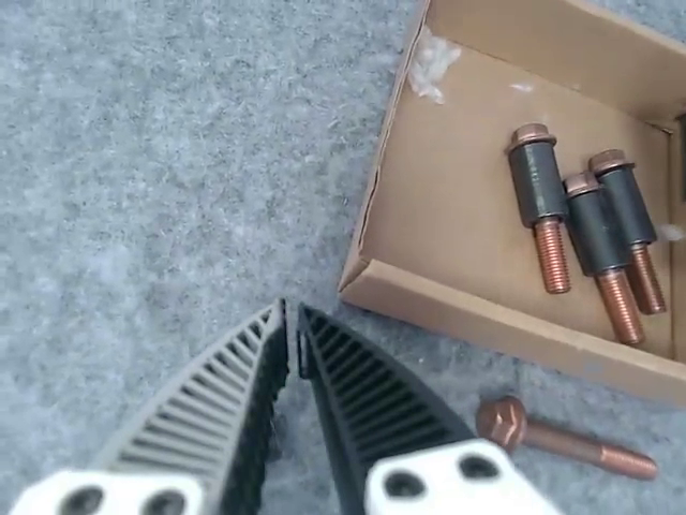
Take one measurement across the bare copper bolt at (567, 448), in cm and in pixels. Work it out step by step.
Physical span ≈ 7.4 cm
Opposite edges: (477, 409), (633, 478)
Span in the image = √((633 − 477)² + (478 − 409)²) = 171 px
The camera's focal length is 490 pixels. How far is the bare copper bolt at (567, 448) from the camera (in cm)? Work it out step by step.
Depth = focal length × physical span ÷ span in the image = 490 × 7.4 ÷ 171 = 21.2 cm
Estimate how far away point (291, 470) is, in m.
0.18
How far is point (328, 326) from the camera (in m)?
0.12
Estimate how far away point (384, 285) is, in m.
0.17
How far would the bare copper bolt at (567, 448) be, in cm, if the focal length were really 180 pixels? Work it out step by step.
Depth = focal length × physical span ÷ span in the image = 180 × 7.4 ÷ 171 = 7.8 cm
